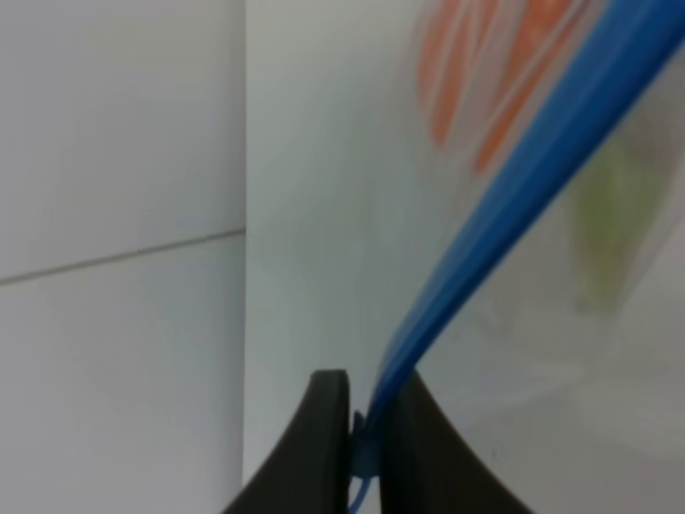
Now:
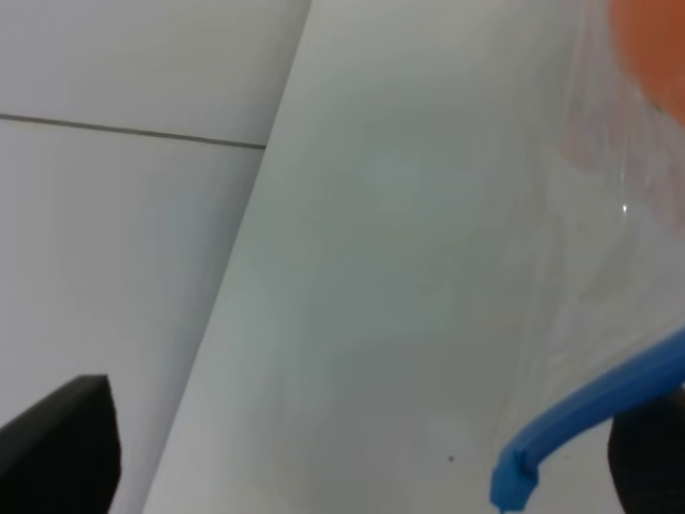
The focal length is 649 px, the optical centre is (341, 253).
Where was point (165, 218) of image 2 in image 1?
[173, 306]
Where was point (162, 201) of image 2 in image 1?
[166, 292]
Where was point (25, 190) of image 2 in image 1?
[45, 317]
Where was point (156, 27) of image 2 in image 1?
[114, 144]
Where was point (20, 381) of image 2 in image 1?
[92, 480]
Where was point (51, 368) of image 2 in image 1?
[115, 462]
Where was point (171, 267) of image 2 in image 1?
[192, 346]
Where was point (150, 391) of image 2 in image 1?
[207, 459]
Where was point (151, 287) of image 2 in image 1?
[180, 369]
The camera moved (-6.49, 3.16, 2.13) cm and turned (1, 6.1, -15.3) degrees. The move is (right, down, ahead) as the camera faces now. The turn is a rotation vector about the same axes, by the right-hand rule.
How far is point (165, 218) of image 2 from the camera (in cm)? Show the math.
In image 1: (173, 306)
Lens distortion: small
With the camera's turn undone = (173, 306) rotated by (-1, -6.1, 15.3) degrees = (87, 262)
Shift in x = 87 - 165 = -78 px
Pixels from centre = 87 - 341 = -254 px
Depth = (focal length · move right - pixels from centre · move ahead) / shift = (649 · (-6.49) - (-254) · 2.13) / (-78) = (-4212.01 - (-541.02)) / (-78) = -3670.99 / (-78) = 47.1 cm
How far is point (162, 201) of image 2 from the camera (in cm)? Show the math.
In image 1: (166, 292)
Lens distortion: small
With the camera's turn undone = (166, 292) rotated by (-1, -6.1, 15.3) degrees = (84, 246)
Shift in x = 84 - 162 = -78 px
Pixels from centre = 84 - 341 = -257 px
Depth = (focal length · move right - pixels from centre · move ahead) / shift = (649 · (-6.49) - (-257) · 2.13) / (-78) = (-4212.01 - (-547.41)) / (-78) = -3664.6 / (-78) = 47.0 cm
